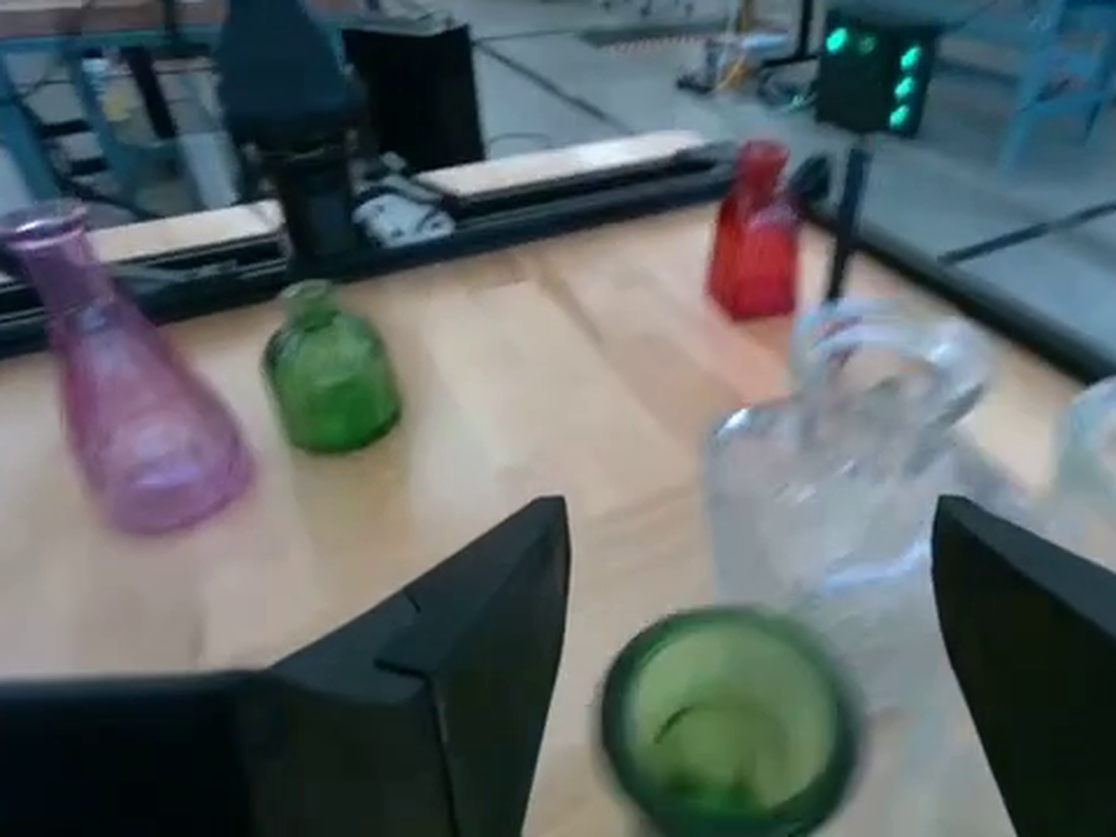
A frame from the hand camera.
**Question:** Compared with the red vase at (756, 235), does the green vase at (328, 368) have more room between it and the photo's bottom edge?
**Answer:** no

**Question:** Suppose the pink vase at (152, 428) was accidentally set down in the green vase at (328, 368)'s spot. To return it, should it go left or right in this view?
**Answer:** left

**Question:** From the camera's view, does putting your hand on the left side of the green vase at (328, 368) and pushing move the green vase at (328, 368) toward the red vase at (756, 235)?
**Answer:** yes

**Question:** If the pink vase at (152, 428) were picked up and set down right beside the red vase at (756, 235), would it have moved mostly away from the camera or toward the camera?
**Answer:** away from the camera

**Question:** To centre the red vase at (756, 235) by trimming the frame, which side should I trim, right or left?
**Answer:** left

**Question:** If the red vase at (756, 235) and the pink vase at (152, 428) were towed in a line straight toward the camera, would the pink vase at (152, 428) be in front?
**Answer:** yes

